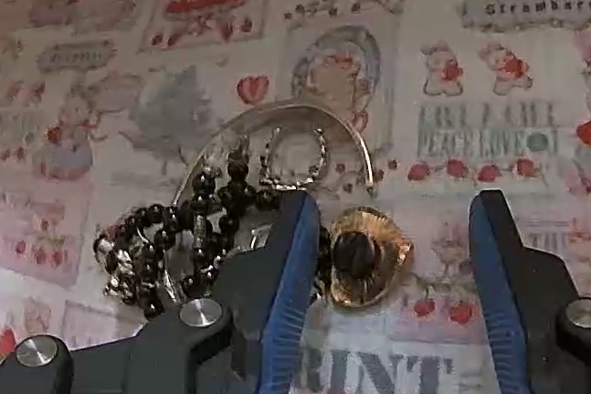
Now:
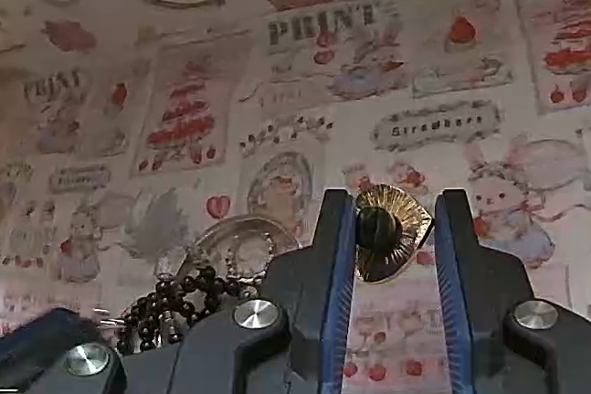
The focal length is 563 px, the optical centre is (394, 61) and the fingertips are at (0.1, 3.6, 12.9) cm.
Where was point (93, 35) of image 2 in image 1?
out of view
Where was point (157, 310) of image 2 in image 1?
[153, 236]
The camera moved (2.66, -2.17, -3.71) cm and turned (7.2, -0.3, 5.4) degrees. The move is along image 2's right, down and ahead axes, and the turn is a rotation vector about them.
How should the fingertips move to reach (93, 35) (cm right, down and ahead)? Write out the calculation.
In image 1: out of view, so can't triangulate
Depth ≈ 26.0 cm
Right of the camera ≈ -15.5 cm
Down from the camera ≈ -1.4 cm
Offset = (right, down, depth) − fingertips = (-15.5, -1.4, 26.0) − (0.1, 3.6, 12.9) = (-15.6, -5.0, 13.1) cm
Between the fingers? no
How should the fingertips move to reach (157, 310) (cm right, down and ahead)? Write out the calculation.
In image 1: (153, 236)
Lens distortion: too large to triangulate
Depth ≈ 16.9 cm
Right of the camera ≈ -8.2 cm
Down from the camera ≈ 8.6 cm
Offset = (right, down, depth) − fingertips = (-8.2, 8.6, 16.9) − (0.1, 3.6, 12.9) = (-8.3, 5.0, 4.0) cm
Between the fingers? no
